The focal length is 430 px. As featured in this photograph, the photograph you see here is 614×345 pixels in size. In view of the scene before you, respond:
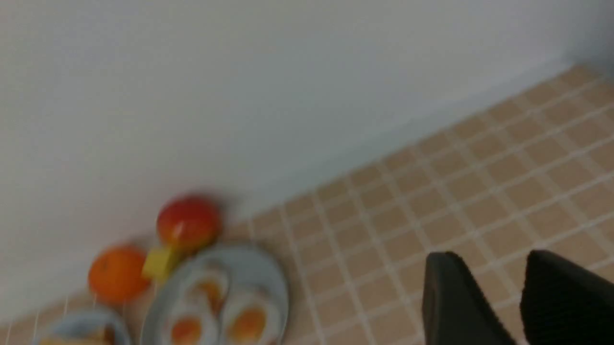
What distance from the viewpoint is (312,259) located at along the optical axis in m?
0.511

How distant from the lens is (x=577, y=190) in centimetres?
44.3

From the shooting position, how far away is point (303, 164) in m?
0.600

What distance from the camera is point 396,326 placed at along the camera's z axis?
1.403 ft

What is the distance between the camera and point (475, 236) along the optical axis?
0.453m

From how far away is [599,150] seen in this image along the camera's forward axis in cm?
46.0

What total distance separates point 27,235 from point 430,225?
0.512m

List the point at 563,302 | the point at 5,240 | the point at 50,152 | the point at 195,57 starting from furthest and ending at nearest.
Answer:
1. the point at 5,240
2. the point at 50,152
3. the point at 195,57
4. the point at 563,302

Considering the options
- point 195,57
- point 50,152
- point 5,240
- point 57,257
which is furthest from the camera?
point 57,257

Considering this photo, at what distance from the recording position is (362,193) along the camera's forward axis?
543 millimetres

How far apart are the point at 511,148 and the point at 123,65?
0.429 metres

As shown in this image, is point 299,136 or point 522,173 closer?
point 522,173

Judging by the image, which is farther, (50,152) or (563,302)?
(50,152)

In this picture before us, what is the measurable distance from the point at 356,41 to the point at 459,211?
218mm

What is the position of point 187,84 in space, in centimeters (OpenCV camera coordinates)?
(-13.8, -10.3, 46.7)

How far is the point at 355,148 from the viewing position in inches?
23.40

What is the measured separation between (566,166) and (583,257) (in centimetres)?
10.7

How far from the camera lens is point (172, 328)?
20.35 inches

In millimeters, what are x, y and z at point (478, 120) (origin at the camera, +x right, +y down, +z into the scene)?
(203, -74, 544)

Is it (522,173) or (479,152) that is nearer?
(522,173)

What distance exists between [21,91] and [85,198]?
163mm

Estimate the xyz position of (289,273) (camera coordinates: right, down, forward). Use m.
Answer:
(-0.031, 0.109, 0.511)

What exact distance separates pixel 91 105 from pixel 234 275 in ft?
0.820
